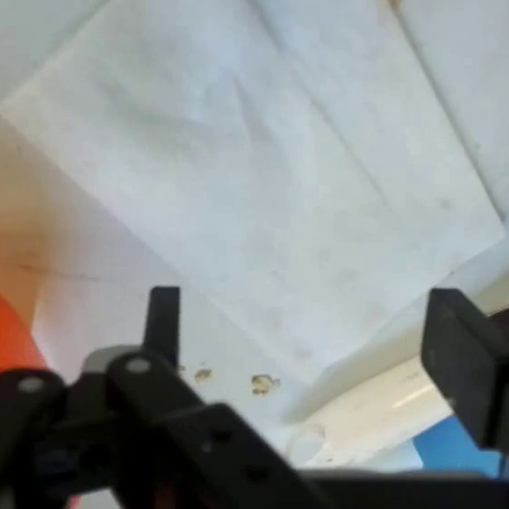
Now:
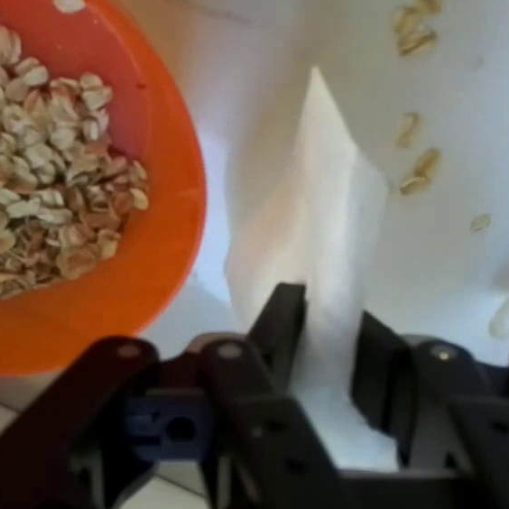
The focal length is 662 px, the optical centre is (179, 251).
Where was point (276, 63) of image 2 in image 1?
[121, 306]
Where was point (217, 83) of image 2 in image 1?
[71, 324]
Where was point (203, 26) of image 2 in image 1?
[59, 287]
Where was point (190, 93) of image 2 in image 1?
[47, 333]
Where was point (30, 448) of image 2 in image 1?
on the gripper
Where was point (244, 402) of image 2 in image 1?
on the gripper
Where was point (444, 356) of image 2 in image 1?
on the gripper
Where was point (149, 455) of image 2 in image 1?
on the gripper
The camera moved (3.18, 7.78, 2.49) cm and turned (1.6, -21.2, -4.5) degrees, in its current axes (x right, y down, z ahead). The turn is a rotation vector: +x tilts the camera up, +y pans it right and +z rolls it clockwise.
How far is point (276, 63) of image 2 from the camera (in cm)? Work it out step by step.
Same point in image 1: (121, 306)
Lens distortion: small
Corrected for the turn = (121, 306) rotated by (-1.6, 21.2, 4.5) degrees = (366, 332)
Shift in y = 332 - 63 = 269 px
Pixels from centre = 332 - 251 = 81 px
Depth = (focal length × move down - pixels from centre × move ahead) / shift = (662 × 7.78 - 81 × 2.49) / 269 = (5150.36 - 201.69) / 269 = 4948.67 / 269 = 18.4 cm
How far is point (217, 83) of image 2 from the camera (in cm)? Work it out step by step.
Same point in image 1: (71, 324)
Lens distortion: small
Corrected for the turn = (71, 324) rotated by (-1.6, 21.2, 4.5) degrees = (312, 345)
Shift in y = 345 - 83 = 262 px
Pixels from centre = 345 - 251 = 94 px
Depth = (focal length × move down - pixels from centre × move ahead) / shift = (662 × 7.78 - 94 × 2.49) / 262 = (5150.36 - 234.06) / 262 = 4916.3 / 262 = 18.8 cm
